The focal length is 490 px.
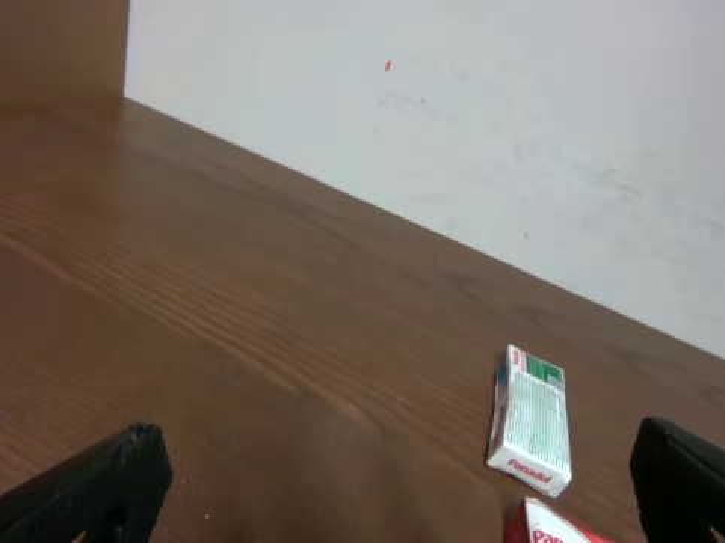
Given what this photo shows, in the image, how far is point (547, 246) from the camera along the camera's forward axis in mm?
590

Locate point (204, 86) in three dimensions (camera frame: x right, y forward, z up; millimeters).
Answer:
(-208, 658, 245)

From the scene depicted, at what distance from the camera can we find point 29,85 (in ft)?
1.88

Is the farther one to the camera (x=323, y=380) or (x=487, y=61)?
(x=487, y=61)

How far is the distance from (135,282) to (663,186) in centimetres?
53.3

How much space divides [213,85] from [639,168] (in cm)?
53.3

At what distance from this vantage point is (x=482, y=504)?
29.9 cm

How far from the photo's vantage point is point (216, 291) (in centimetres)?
40.3

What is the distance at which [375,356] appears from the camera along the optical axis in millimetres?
390

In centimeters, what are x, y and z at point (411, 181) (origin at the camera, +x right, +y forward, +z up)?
(6.2, 61.5, 11.3)

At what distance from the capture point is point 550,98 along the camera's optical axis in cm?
52.4

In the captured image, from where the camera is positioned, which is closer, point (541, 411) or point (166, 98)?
point (541, 411)

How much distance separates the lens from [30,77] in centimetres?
57.1

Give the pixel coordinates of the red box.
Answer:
[558, 524]

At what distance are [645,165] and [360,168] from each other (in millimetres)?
332

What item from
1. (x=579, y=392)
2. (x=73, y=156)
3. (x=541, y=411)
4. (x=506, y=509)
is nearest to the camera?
(x=506, y=509)

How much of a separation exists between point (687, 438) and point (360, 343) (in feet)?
1.07

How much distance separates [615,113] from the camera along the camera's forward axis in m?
0.51

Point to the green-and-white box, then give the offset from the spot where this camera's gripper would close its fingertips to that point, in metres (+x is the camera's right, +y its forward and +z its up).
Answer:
(532, 420), offset (0.113, 0.236, -0.069)
